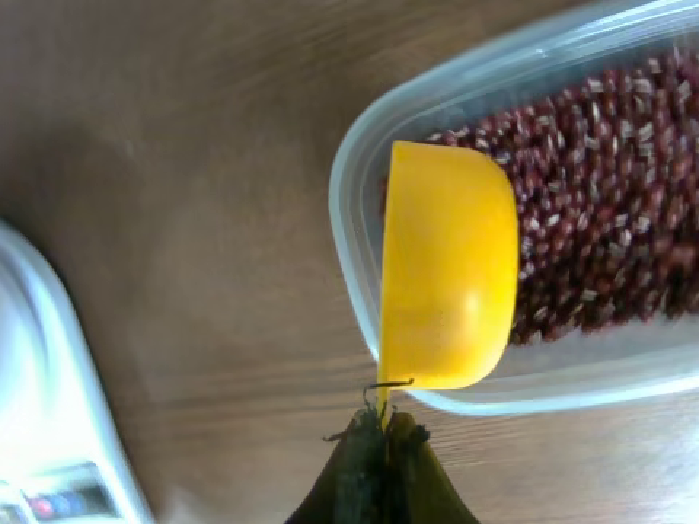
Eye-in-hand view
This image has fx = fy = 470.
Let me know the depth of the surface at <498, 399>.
158mm.
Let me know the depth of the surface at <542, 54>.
142mm.
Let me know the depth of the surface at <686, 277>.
160mm.
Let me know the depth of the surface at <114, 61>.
278mm.
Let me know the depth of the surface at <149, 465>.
303mm.
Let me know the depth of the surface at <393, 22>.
225mm.
